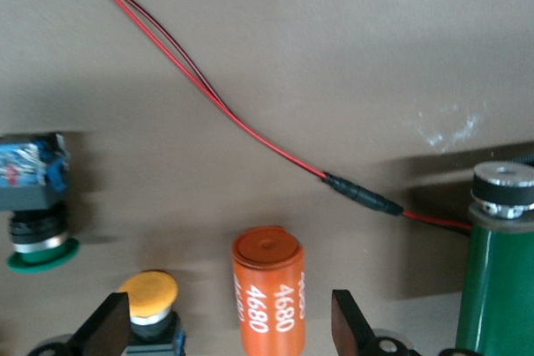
<question>can u tell if the orange cylinder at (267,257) is left or right of gripper
A: right
B: left</question>
<answer>A: right</answer>
<question>How should I move, left or right, to get my gripper in line with the yellow-capped button?
A: left
B: right</question>
<answer>A: left</answer>
<question>In gripper-forward terms, how far away is the orange cylinder from the tips?
A: 21 mm
B: 77 mm
C: 40 mm
D: 11 mm</question>
<answer>C: 40 mm</answer>
